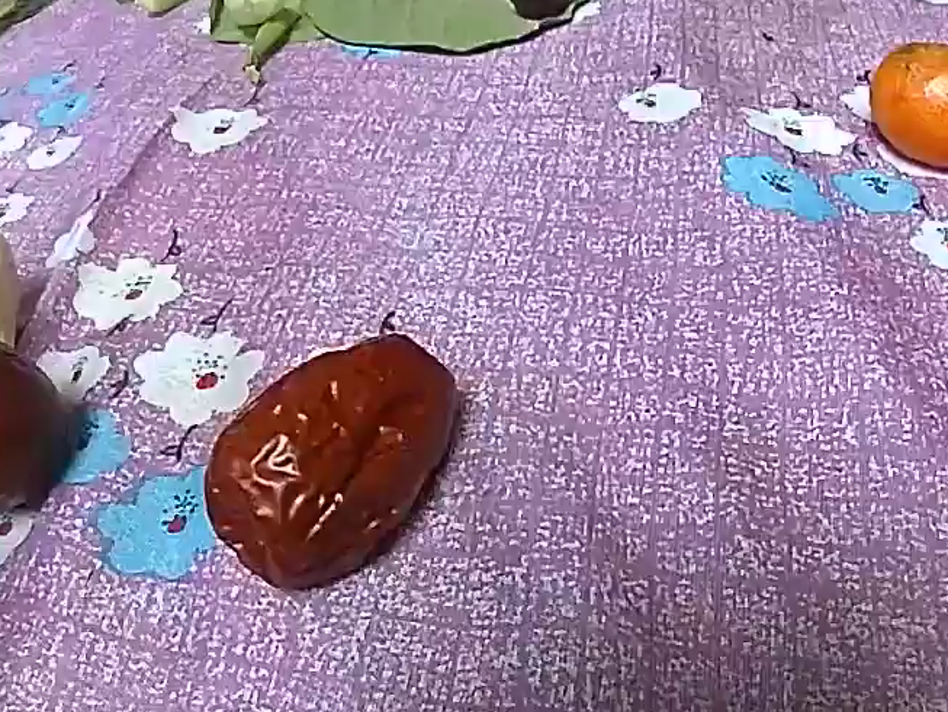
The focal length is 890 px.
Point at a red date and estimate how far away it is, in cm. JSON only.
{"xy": [331, 458], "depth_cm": 12.0}
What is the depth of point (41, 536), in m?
0.134
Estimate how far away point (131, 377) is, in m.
0.155
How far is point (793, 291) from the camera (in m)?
0.166
